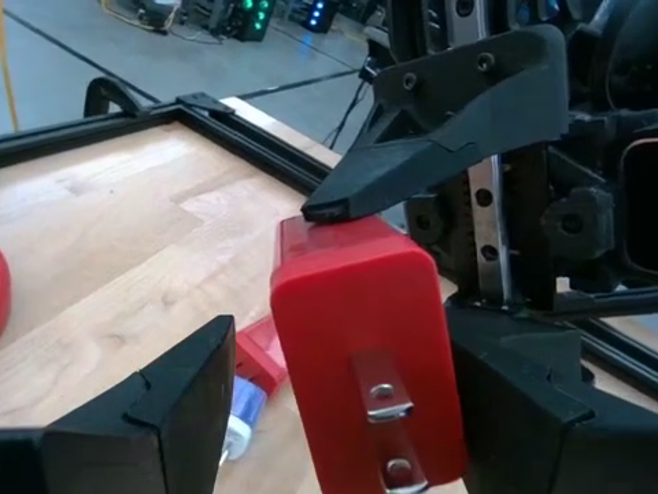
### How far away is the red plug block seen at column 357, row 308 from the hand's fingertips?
Around 1.6 in to the red plug block seen at column 357, row 308.

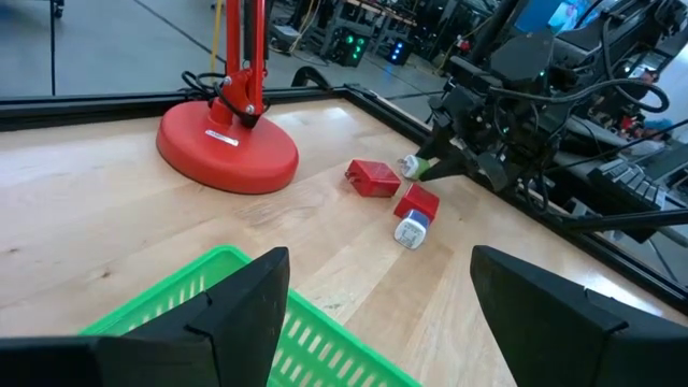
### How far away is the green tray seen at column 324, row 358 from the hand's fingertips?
Around 4.0 in to the green tray seen at column 324, row 358.

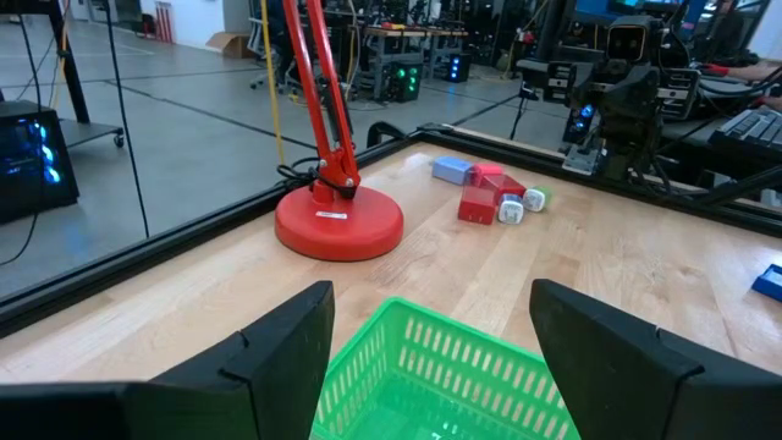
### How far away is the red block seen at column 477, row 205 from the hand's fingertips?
Around 16.1 in to the red block seen at column 477, row 205.

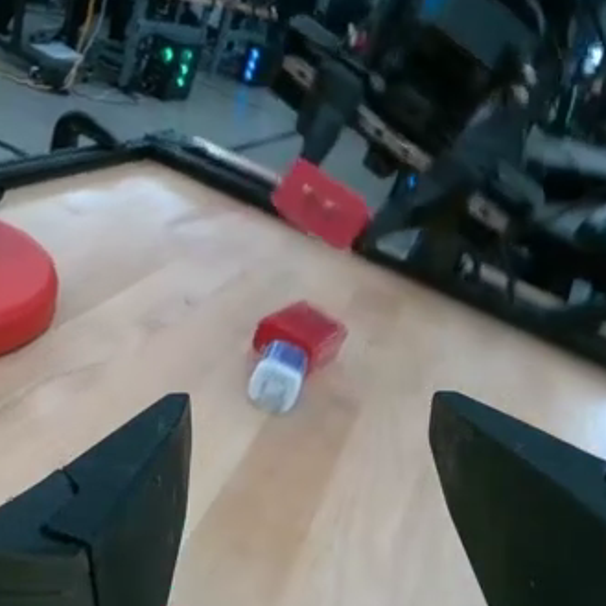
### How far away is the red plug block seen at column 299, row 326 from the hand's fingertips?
Around 11.8 in to the red plug block seen at column 299, row 326.

